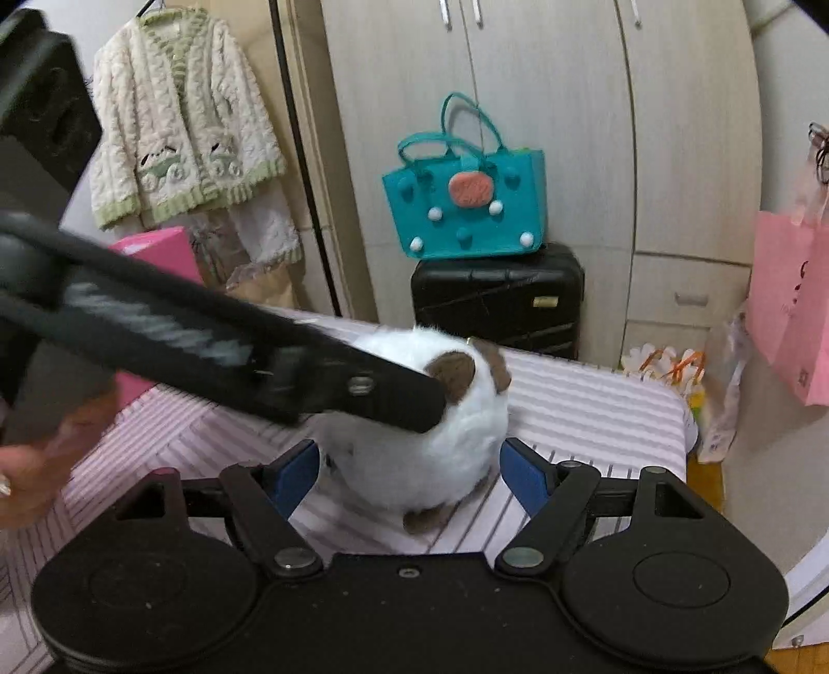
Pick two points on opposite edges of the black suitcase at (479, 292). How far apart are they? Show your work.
Physical span ≈ 33.4 cm
Endpoints: (411, 286), (580, 303)
Span in the image = √((580 − 411)² + (303 − 286)²) = 170 px
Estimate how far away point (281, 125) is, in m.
0.94
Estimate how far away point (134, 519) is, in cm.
6.5
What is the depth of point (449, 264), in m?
0.75
